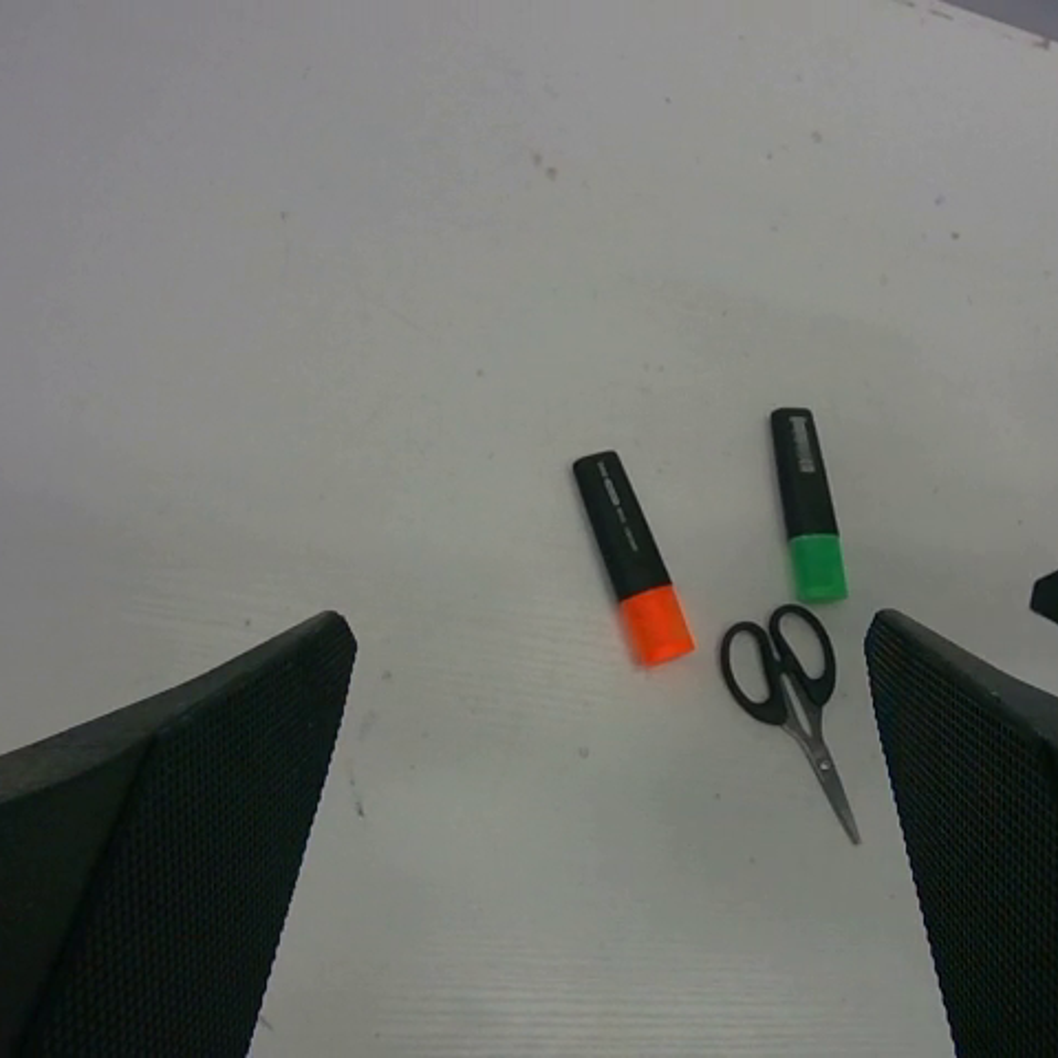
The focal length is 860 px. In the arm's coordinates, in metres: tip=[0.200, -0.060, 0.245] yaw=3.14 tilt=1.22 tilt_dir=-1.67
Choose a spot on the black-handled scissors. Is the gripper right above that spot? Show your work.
Black-handled scissors: at (792, 684)
Going straight down, the gripper lands at: (478, 788)
Error right in the picture: about 0.147 m
Error up in the picture: about 0.052 m
Picture right, in the arm's axes = (cos(yaw), sin(yaw)) = (cos(3.14), sin(3.14)) = (-1.000, 0.002)
Picture up, in the arm's axes = (-sin(yaw), cos(yaw)) = (-0.002, -1.000)
Move = error right * picture right + error up * picture up = 0.147 * (-1.000, 0.002) + 0.052 * (-0.002, -1.000) = (-0.147, -0.052) m
Target = tip + move = (0.200, -0.060) + (-0.147, -0.052) = (0.053, -0.112) m
Length of the move = sqrt((-0.147)^2 + (-0.052)^2) = 0.156 m
Lined up (within 0.02 m)? 0.156 >= 0.02, so no
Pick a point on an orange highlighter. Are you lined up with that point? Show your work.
Orange highlighter: at (660, 638)
Going straight down, the gripper lands at: (478, 788)
Error right in the picture: about 0.076 m
Error up in the picture: about 0.067 m
Picture right, in the arm's axes = (cos(yaw), sin(yaw)) = (cos(3.14), sin(3.14)) = (-1.000, 0.002)
Picture up, in the arm's axes = (-sin(yaw), cos(yaw)) = (-0.002, -1.000)
Move = error right * picture right + error up * picture up = 0.076 * (-1.000, 0.002) + 0.067 * (-0.002, -1.000) = (-0.076, -0.067) m
Target = tip + move = (0.200, -0.060) + (-0.076, -0.067) = (0.124, -0.127) m
Length of the move = sqrt((-0.076)^2 + (-0.067)^2) = 0.101 m
Lined up (within 0.02 m)? 0.101 >= 0.02, so no
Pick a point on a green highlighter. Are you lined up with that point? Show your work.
Green highlighter: at (812, 527)
Going straight down, the gripper lands at: (478, 788)
Error right in the picture: about 0.155 m
Error up in the picture: about 0.128 m
Picture right, in the arm's axes = (cos(yaw), sin(yaw)) = (cos(3.14), sin(3.14)) = (-1.000, 0.002)
Picture up, in the arm's axes = (-sin(yaw), cos(yaw)) = (-0.002, -1.000)
Move = error right * picture right + error up * picture up = 0.155 * (-1.000, 0.002) + 0.128 * (-0.002, -1.000) = (-0.155, -0.128) m
Target = tip + move = (0.200, -0.060) + (-0.155, -0.128) = (0.045, -0.188) m
Length of the move = sqrt((-0.155)^2 + (-0.128)^2) = 0.201 m
Lined up (within 0.02 m)? 0.201 >= 0.02, so no
